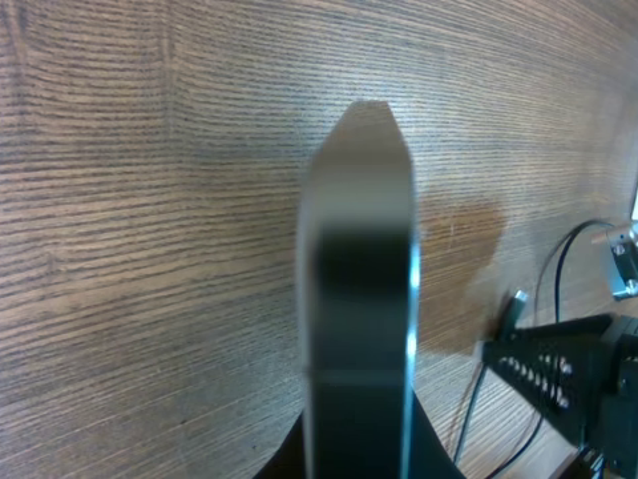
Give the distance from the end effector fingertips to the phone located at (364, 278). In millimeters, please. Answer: Around 52 millimeters.
